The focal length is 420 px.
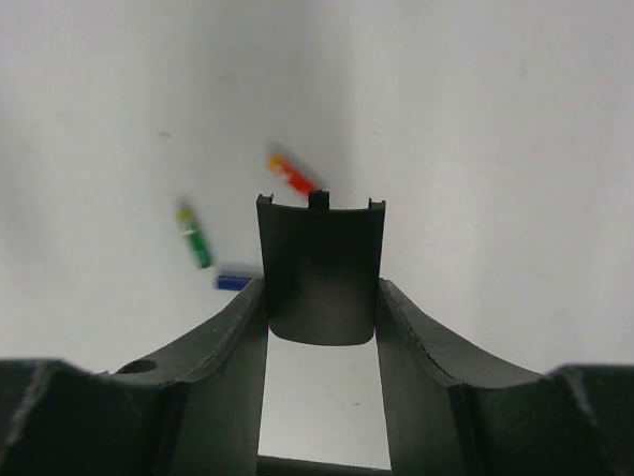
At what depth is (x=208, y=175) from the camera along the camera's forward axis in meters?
0.286

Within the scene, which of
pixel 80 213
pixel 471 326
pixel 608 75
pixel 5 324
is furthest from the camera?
pixel 5 324

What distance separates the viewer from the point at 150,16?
0.268 meters

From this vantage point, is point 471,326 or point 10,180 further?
point 10,180

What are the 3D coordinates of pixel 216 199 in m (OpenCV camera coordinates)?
(-0.069, -0.026, 0.289)

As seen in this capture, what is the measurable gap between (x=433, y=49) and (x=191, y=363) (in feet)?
0.772

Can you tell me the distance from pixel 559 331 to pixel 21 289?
0.398 metres

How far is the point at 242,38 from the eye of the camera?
0.860 ft

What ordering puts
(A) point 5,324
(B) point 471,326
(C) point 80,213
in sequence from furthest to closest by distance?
(A) point 5,324 > (C) point 80,213 > (B) point 471,326

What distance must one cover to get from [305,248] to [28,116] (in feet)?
0.898

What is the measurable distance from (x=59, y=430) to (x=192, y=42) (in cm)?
28.0

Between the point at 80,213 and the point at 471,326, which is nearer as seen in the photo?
the point at 471,326

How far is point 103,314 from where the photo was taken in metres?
0.325

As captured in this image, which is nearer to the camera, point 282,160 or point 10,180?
point 282,160

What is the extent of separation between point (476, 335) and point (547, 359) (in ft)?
0.166

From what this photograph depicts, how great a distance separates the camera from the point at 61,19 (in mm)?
277

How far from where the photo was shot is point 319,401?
0.315 ft

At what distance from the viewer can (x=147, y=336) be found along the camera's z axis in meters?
0.323

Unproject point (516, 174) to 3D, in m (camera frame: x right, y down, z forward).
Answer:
(0.123, -0.039, 0.255)

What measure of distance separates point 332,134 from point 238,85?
2.67 inches

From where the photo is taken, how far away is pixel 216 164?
28.3 centimetres

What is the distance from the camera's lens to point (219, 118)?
0.905 ft

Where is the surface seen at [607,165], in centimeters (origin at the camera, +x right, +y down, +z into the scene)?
(17.4, -4.3, 24.5)
